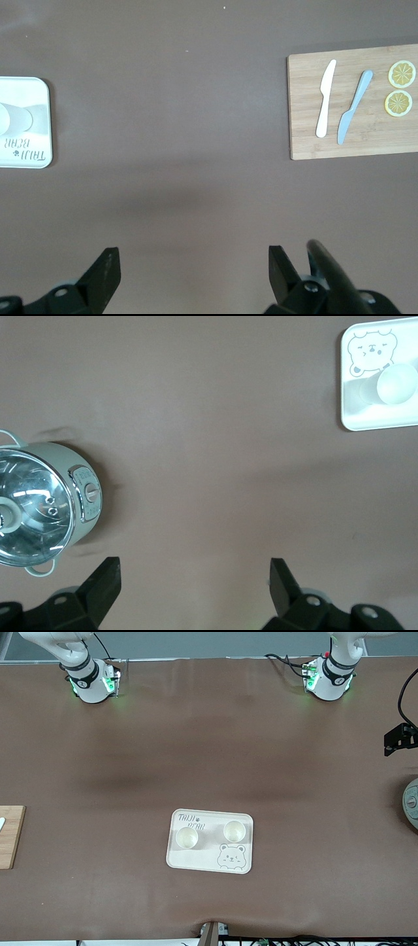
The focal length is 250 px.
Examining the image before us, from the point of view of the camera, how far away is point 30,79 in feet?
1.97

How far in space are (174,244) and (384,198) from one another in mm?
528

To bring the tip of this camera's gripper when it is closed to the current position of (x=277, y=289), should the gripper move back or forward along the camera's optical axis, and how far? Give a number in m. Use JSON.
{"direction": "back", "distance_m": 0.039}

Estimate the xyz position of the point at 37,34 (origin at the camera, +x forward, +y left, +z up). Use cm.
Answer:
(59.1, 40.8, 29.2)

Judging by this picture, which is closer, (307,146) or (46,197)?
(307,146)

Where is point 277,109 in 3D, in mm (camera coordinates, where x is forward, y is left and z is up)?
(591, -156, 112)

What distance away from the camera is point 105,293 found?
0.423 feet

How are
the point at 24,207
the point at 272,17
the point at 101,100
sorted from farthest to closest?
the point at 24,207 → the point at 101,100 → the point at 272,17

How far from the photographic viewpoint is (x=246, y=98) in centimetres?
59.1

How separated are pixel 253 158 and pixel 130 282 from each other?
0.45 metres

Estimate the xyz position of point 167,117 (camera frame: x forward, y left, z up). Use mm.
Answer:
(604, 103, 95)

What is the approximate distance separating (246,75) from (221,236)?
39.6 centimetres

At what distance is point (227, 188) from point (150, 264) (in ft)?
0.92

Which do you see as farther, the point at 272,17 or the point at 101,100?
the point at 101,100

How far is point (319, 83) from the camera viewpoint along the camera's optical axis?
57.2 centimetres

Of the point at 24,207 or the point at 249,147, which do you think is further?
the point at 24,207

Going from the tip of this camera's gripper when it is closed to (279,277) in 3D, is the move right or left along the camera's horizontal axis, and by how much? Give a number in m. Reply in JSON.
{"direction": "right", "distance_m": 0.045}

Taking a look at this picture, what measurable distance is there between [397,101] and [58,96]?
0.80 meters

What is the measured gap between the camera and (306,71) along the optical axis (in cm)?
56.9

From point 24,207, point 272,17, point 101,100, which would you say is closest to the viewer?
point 272,17

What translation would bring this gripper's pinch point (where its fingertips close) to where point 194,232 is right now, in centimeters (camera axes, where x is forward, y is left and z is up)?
(47.1, 3.0, -12.7)

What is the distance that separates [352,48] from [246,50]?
0.784 feet

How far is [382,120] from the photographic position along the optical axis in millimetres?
579

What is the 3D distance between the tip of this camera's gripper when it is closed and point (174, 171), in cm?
46.2

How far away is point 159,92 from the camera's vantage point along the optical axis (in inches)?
23.52

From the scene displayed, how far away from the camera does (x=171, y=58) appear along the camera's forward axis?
0.59 meters

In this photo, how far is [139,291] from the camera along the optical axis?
0.66 m
